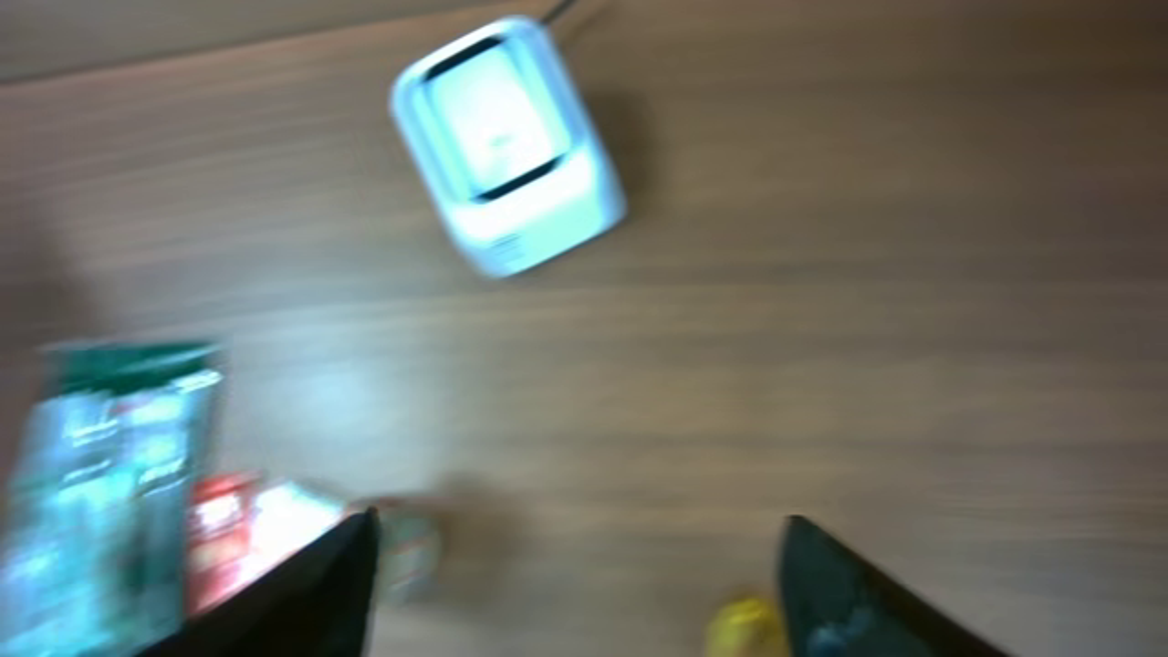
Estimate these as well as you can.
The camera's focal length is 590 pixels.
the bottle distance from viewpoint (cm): 32.5
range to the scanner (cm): 34.4
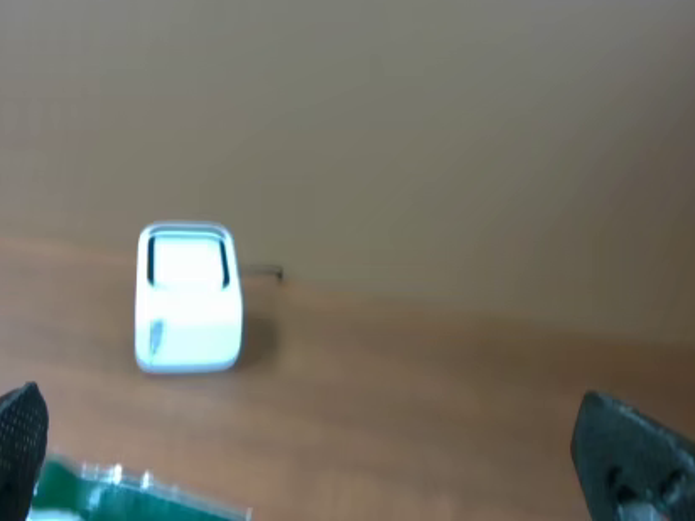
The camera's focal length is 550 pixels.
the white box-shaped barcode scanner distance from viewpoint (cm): 45.7
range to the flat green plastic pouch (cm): 33.5
